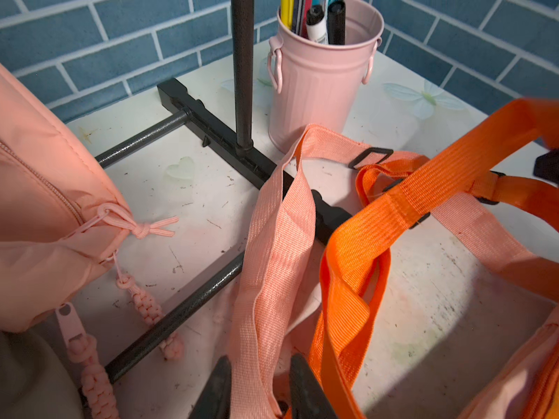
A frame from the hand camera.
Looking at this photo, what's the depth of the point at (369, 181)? 26.5 centimetres
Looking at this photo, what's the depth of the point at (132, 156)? 26.4 centimetres
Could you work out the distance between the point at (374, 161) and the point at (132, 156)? 27.6 centimetres
